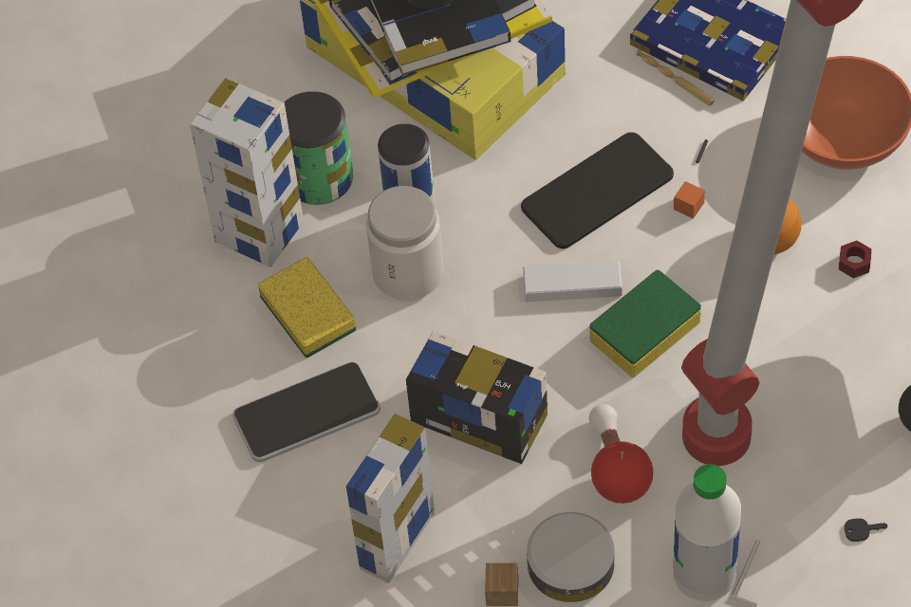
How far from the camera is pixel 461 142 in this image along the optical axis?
9.702 feet

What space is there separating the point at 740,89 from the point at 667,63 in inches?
3.73

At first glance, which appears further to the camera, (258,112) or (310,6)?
(310,6)

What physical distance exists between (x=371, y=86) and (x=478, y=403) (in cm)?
40.7

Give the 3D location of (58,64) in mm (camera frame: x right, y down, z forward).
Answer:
(-443, -267, 3066)

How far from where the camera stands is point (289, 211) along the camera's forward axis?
2.883 meters

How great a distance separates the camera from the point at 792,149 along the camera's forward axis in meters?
2.369

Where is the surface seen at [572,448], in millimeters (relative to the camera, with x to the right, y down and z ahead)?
(118, 145, 2760)

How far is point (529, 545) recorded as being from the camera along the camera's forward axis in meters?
2.662

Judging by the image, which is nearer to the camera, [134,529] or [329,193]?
[134,529]

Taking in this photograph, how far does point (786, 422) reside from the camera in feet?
9.068

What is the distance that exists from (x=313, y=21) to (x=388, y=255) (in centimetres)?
34.3

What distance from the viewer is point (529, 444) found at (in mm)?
2754

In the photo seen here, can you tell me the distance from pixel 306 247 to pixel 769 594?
24.71 inches

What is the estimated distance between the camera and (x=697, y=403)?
2740 mm

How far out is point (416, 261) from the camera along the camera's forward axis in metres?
2.805

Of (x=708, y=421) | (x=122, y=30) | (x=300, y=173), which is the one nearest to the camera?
(x=708, y=421)
